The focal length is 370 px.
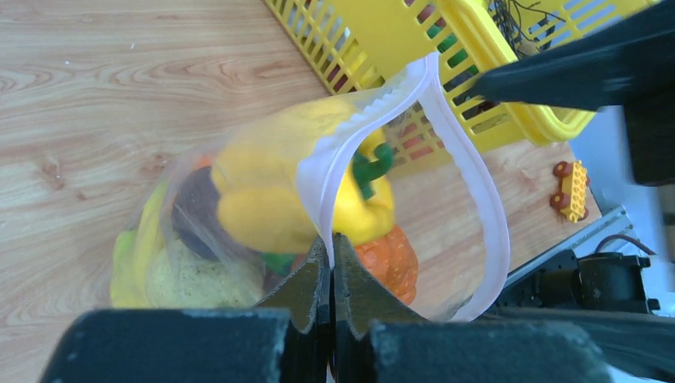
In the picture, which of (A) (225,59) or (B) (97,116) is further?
(A) (225,59)

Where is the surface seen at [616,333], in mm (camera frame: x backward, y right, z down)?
(-111, 85, 43)

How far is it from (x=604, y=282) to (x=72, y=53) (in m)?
0.65

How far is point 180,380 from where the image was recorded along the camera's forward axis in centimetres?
3.0

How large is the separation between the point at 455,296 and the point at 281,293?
0.45 m

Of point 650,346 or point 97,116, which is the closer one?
point 650,346

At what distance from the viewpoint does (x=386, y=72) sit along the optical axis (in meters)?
0.38

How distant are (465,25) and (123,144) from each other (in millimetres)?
331

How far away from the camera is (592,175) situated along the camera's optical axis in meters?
0.74

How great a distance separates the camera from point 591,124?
0.72 m

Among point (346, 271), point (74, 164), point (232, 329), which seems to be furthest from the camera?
point (74, 164)

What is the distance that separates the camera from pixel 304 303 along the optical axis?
8.1 centimetres

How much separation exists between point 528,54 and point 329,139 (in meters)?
0.48

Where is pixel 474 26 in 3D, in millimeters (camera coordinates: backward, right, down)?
(-270, 99, -120)

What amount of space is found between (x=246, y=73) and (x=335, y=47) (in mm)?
112

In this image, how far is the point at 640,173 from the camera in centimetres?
15.9

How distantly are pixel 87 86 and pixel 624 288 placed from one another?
629 millimetres

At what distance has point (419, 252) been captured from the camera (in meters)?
0.48

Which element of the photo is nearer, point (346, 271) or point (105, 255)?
point (346, 271)

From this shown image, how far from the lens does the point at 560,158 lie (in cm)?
67.1

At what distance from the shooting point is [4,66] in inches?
13.46

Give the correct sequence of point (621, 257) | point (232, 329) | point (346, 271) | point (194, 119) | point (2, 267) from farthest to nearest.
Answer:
point (621, 257), point (194, 119), point (2, 267), point (346, 271), point (232, 329)

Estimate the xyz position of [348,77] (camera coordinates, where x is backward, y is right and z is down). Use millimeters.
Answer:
(-429, 13, -131)
